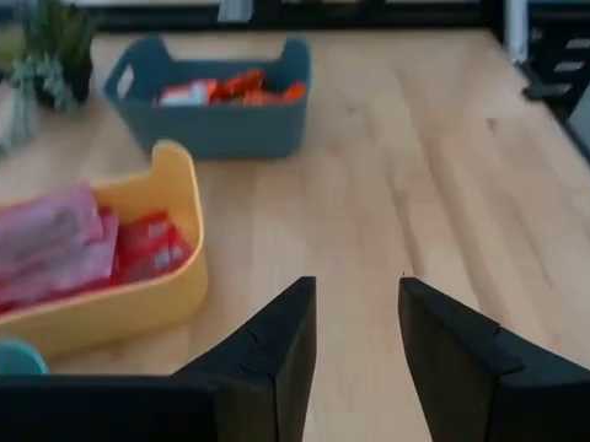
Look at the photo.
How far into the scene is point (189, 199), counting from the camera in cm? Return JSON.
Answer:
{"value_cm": 36.1}
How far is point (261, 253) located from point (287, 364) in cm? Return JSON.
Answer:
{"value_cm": 29.6}
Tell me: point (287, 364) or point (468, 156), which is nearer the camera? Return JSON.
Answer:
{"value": "point (287, 364)"}
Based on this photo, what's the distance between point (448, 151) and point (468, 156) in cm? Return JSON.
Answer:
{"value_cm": 2.3}
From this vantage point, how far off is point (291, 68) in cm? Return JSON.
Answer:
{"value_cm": 47.8}
